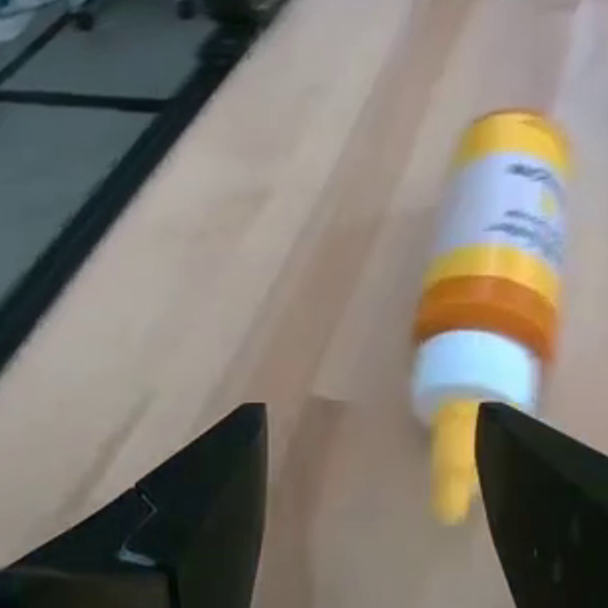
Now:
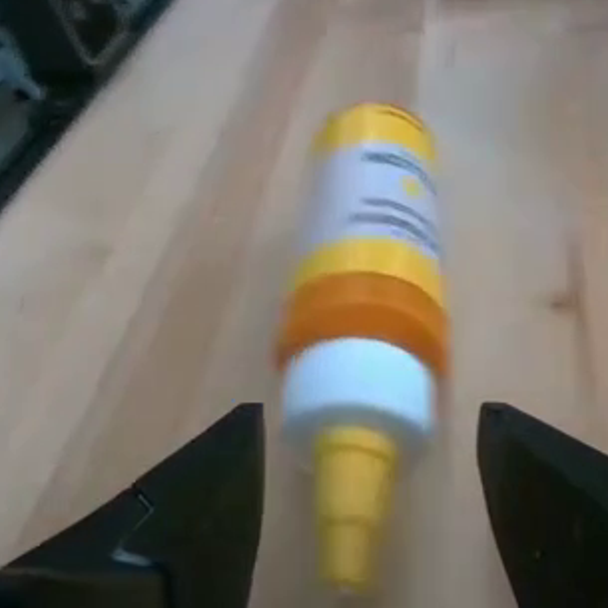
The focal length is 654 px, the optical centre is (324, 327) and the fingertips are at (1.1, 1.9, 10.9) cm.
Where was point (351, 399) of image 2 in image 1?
[467, 381]
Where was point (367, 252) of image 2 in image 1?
[496, 258]
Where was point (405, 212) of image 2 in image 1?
[535, 223]
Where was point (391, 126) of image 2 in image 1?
[531, 138]
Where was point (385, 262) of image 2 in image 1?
[511, 268]
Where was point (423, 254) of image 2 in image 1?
[545, 263]
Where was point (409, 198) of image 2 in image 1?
[540, 210]
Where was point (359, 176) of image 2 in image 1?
[496, 186]
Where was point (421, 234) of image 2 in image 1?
[547, 246]
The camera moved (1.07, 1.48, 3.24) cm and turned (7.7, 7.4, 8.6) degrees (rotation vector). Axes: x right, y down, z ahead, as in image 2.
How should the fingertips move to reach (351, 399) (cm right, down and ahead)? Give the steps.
In image 1: (467, 381)
Lens distortion: small
Corrected for the turn = (467, 381) rotated by (-7.7, -7.4, -8.6) degrees = (395, 453)
Disparity in y = 453 - 399 = 54 px
Pixels from centre = 453 - 327 = 126 px
Depth = (focal length · move down - pixels from centre · move ahead) / disparity = (654 · 1.48 - 126 · 3.24) / 54 = (967.92 - 408.24) / 54 = 559.68 / 54 = 10.4 cm
Right of the camera = (x - centre x) · depth / focal length = (351 - 324) · 10.4 / 654 = 0.4 cm
Down from the camera = (y - centre y) · depth / focal length = (399 - 327) · 10.4 / 654 = 1.1 cm
From the fingertips = (right, down, depth) - fingertips = (0.4, 1.1, 10.4) - (1.1, 1.9, 10.9) = (-0.7, -0.8, -0.5) cm
Is that point where the fingertips would close? yes
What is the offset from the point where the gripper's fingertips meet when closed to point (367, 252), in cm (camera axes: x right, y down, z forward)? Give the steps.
In image 1: (496, 258)
Lens distortion: small
Corrected for the turn = (496, 258) rotated by (-7.7, -7.4, -8.6) degrees = (402, 329)
Disparity in y = 329 - 252 = 77 px
Pixels from centre = 329 - 327 = 2 px
Depth = (focal length · move down - pixels from centre · move ahead) / disparity = (654 · 1.48 - 2 · 3.24) / 77 = (967.92 - 6.48) / 77 = 961.44 / 77 = 12.5 cm
Right of the camera = (x - centre x) · depth / focal length = (367 - 324) · 12.5 / 654 = 0.8 cm
Down from the camera = (y - centre y) · depth / focal length = (252 - 327) · 12.5 / 654 = -1.4 cm
From the fingertips = (right, down, depth) - fingertips = (0.8, -1.4, 12.5) - (1.1, 1.9, 10.9) = (-0.3, -3.3, 1.6) cm
Is that point where the fingertips would close? no
